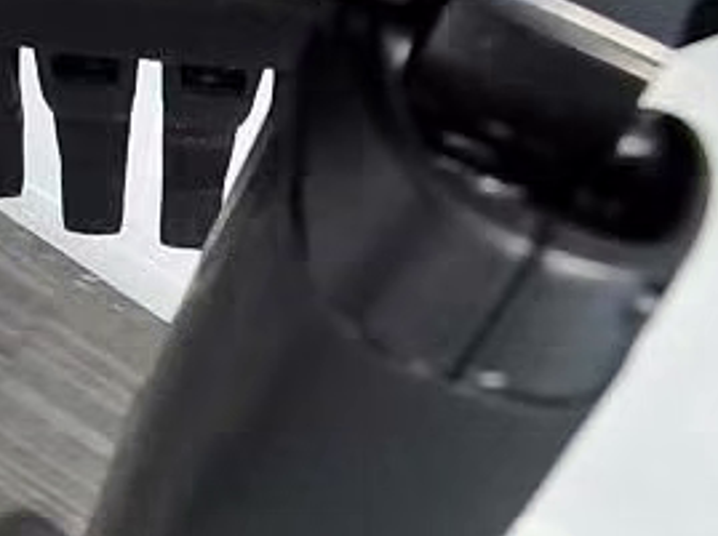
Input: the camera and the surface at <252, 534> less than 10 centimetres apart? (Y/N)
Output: Y
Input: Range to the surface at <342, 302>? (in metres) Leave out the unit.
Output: 0.052
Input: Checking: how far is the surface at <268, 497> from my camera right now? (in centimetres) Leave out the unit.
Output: 6.2
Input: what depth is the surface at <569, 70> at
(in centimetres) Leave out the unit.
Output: 5.2
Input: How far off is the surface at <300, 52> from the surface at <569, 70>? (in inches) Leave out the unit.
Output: 0.8
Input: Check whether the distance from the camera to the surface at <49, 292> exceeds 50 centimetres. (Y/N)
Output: Y
